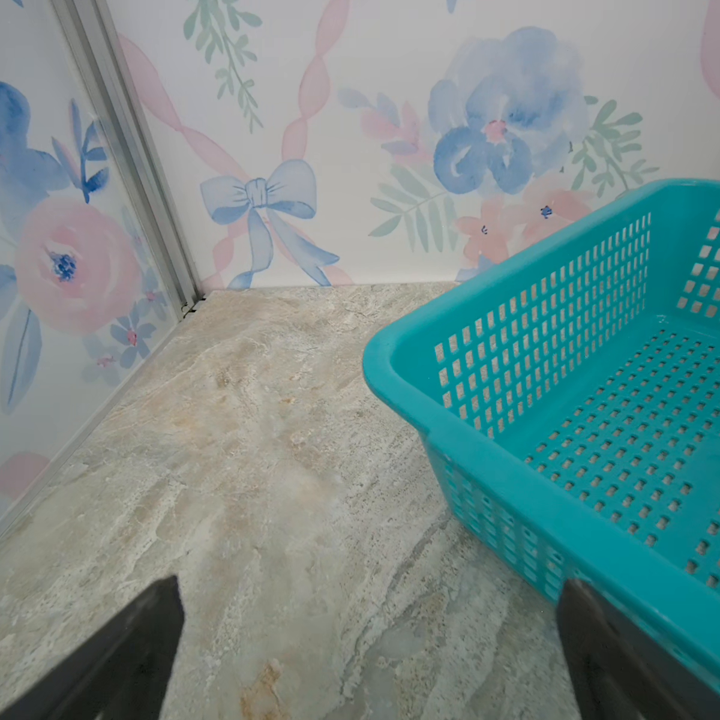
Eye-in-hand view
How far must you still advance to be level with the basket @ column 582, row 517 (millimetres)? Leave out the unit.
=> 19
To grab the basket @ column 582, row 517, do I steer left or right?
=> right
